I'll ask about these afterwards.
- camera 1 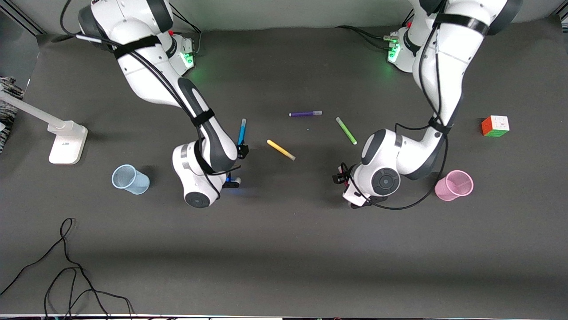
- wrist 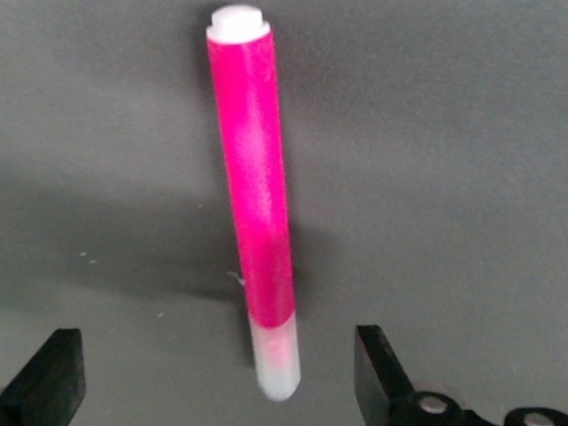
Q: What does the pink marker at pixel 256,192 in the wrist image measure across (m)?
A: 0.017m
